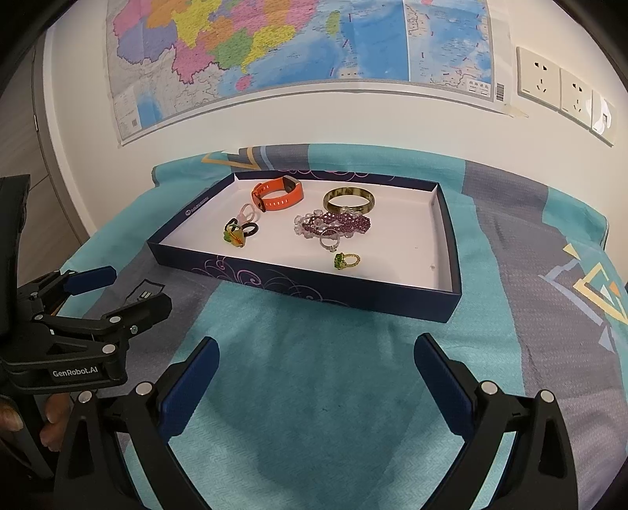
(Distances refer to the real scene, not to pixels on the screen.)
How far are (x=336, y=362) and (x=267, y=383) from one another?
0.148 feet

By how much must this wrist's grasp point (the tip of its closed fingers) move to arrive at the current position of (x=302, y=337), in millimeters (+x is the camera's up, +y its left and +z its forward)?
(-8, 9, 29)

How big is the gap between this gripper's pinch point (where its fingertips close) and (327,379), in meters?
0.030

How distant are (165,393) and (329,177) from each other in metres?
0.295

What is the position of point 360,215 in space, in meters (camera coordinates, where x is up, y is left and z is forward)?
(0.056, -0.046, 0.235)

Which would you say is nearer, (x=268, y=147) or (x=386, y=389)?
(x=386, y=389)

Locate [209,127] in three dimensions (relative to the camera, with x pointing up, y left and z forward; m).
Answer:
(0.293, 0.215, 0.393)

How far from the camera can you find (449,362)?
0.261ft

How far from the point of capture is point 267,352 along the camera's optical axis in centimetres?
15.2

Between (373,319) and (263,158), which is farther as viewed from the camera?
(263,158)

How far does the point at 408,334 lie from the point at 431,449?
0.258ft

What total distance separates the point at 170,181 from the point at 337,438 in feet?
1.968

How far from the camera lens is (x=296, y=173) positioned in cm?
30.9

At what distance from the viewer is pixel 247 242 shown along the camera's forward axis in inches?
9.59

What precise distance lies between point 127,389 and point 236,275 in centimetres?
13.5

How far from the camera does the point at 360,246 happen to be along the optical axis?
221mm

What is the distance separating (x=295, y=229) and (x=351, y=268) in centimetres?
7.8

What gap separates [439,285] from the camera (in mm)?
178

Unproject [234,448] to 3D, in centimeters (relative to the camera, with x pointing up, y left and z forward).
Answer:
(-10.1, 4.6, 10.4)

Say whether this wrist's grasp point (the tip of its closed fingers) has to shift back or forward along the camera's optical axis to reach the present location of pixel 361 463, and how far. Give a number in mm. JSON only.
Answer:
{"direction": "back", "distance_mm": 35}

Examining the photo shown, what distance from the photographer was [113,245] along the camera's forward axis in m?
0.288

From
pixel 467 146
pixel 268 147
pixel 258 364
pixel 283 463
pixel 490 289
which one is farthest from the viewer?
pixel 268 147

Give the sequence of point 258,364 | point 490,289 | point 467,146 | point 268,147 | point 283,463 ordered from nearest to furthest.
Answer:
point 283,463 < point 258,364 < point 490,289 < point 467,146 < point 268,147

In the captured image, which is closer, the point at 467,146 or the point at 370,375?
the point at 370,375

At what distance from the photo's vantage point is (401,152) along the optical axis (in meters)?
0.318

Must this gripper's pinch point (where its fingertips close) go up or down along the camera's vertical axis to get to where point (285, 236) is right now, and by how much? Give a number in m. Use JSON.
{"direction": "up", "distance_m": 0.072}

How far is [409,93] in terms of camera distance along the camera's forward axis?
10.28 inches
